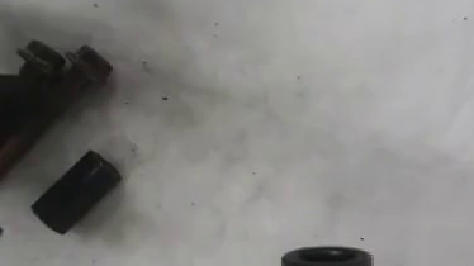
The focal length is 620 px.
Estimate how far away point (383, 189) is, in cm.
28.1
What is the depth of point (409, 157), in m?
0.28
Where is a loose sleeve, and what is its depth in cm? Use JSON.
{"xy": [76, 190], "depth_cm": 25.7}
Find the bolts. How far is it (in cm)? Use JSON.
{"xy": [88, 70], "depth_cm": 26.3}
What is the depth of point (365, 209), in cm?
28.0
